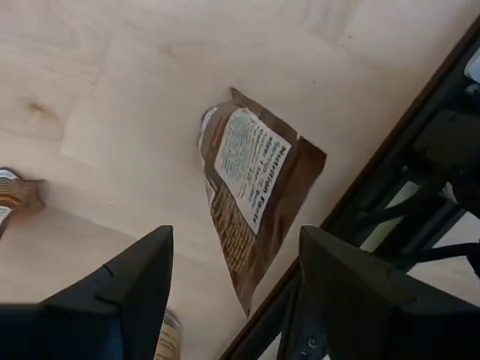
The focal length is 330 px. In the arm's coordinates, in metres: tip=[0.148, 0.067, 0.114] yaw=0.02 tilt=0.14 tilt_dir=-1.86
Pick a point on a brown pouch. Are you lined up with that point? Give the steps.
Brown pouch: pixel (256, 190)
Going straight down, the gripper lands at: (233, 175)
Offset right in the picture ≈ 0.009 m
Offset up in the picture ≈ 0.003 m
Picture right, in the arm's axes = (cos(yaw), sin(yaw)) = (cos(0.02), sin(0.02)) = (1.000, 0.020)
Picture up, in the arm's axes = (-sin(yaw), cos(yaw)) = (-0.020, 1.000)
Move = offset right × picture right + offset up × picture up = 0.009 × (1.000, 0.020) + 0.003 × (-0.020, 1.000) = (0.009, 0.003) m
Goal = tip + move = (0.148, 0.067) + (0.009, 0.003) = (0.157, 0.070) m
Length of the move = √(0.009² + 0.003²) = 0.009 m
Lined up (within 0.02 m)? 0.009 < 0.02, so yes
